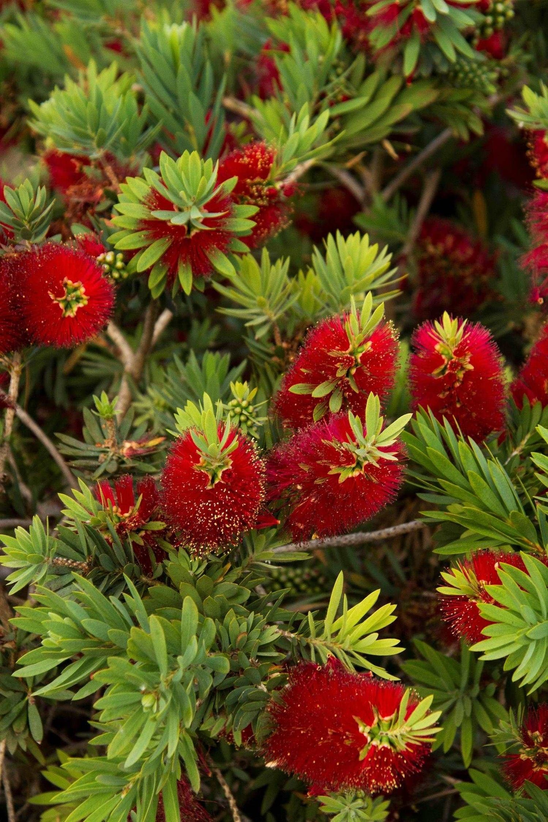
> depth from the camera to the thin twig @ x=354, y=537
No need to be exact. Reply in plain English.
56cm from the camera.
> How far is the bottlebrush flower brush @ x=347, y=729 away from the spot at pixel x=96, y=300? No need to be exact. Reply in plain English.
I'd say 21cm.
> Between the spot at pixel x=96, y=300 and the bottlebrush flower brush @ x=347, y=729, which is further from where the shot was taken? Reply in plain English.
The spot at pixel x=96, y=300 is further away.
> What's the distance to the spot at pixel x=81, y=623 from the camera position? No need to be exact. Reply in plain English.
About 46cm from the camera.
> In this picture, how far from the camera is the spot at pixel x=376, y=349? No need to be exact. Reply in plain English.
I'd say 50cm.
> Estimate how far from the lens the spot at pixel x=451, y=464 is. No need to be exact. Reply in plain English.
The depth is 51cm.
